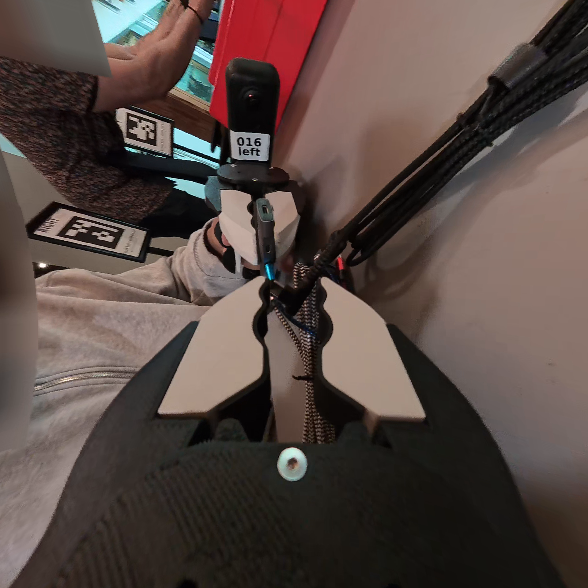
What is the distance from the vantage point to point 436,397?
0.069 metres

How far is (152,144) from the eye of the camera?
55.81 inches

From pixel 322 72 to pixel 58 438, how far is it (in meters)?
0.480

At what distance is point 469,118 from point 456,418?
0.413ft

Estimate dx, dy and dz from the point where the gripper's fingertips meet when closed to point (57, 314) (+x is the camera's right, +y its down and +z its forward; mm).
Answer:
(-315, 34, 183)

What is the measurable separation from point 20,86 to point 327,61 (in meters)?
0.946

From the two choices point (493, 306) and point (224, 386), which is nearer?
point (224, 386)

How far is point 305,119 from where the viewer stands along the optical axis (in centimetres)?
31.5

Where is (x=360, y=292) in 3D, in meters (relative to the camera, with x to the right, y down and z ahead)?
(0.049, -0.001, 0.183)

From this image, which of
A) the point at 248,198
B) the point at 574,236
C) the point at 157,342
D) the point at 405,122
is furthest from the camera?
the point at 157,342

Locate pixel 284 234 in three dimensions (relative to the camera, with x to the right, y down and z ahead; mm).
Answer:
(-7, -45, 187)

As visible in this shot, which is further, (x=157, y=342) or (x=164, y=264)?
(x=164, y=264)

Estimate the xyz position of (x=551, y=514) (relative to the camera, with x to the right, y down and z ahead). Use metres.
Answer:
(0.090, 0.077, 0.086)

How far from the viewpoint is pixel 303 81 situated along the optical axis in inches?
13.21

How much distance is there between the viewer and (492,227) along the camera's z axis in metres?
0.115

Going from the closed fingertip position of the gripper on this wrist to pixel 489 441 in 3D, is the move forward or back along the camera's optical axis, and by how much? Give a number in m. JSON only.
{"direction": "back", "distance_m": 0.087}

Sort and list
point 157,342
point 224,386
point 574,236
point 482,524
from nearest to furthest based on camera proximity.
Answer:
point 482,524
point 224,386
point 574,236
point 157,342

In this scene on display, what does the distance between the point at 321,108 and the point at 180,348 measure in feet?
1.025

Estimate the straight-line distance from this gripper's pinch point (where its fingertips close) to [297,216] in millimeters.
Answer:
82

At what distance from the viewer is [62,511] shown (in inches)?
1.83

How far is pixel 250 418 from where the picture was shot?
73mm

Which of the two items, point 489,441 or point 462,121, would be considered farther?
point 462,121

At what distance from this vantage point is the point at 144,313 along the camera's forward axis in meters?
0.361

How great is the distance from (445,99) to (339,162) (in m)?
0.099

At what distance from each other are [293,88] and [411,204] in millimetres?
352

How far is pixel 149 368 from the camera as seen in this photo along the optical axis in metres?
0.075

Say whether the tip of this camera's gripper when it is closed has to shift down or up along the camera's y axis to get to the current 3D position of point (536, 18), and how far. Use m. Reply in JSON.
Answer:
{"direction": "up", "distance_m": 0.119}
